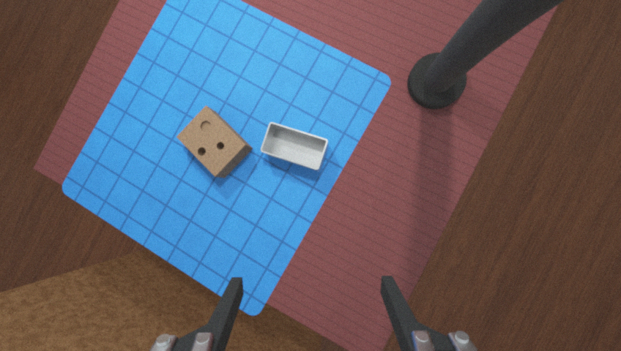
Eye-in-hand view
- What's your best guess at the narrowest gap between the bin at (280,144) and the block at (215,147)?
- 0.026 meters.
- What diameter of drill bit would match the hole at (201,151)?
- 0.014 meters.
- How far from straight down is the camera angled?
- 7 deg.
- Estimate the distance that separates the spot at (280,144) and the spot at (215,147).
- 0.109 meters.
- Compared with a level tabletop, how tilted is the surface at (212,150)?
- 1 deg.
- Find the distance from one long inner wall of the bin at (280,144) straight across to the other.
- 0.047 meters.
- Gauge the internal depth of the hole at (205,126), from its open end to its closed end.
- 0.005 meters.
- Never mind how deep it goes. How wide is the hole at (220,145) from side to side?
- 0.013 meters.
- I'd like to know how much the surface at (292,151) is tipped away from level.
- 0 deg.
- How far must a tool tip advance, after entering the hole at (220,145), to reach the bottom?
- 0.021 meters.
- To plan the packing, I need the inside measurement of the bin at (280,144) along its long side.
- 0.096 meters.
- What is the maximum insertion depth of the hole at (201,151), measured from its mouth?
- 0.018 meters.
